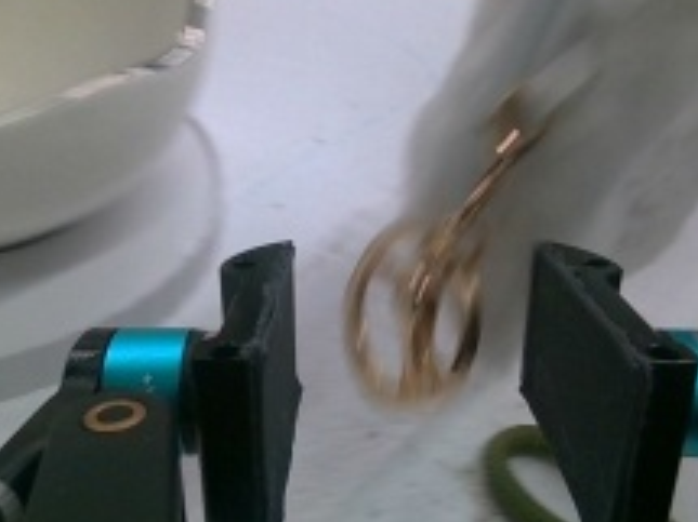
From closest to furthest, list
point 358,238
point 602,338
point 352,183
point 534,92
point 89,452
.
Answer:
point 89,452
point 602,338
point 534,92
point 358,238
point 352,183

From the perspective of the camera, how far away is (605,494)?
0.272 feet

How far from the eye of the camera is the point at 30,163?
151 mm

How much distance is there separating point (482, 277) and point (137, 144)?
0.289ft

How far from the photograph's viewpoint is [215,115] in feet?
0.963

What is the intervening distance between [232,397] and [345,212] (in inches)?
7.19

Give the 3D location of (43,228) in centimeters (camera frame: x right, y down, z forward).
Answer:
(-7.6, -0.8, 17.5)

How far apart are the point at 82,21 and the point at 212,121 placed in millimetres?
75

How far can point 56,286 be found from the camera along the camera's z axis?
186 millimetres

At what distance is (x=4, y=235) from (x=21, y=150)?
31 mm

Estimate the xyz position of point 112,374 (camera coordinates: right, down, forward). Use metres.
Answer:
(-0.028, 0.014, 0.083)

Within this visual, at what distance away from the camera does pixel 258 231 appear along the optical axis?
240 mm

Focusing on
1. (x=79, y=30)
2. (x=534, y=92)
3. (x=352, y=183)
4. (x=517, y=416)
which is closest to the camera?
(x=534, y=92)

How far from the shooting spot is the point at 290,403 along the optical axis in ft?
0.322

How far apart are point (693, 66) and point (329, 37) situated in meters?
0.263

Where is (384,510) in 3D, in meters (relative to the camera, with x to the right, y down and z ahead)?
(0.009, 0.061, 0.168)

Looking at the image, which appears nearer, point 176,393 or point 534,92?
point 176,393

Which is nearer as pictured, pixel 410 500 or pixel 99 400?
pixel 99 400

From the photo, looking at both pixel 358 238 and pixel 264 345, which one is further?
pixel 358 238

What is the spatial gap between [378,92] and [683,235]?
0.150m

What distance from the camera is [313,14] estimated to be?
395 mm

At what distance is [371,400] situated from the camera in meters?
0.194

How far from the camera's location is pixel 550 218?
149 millimetres
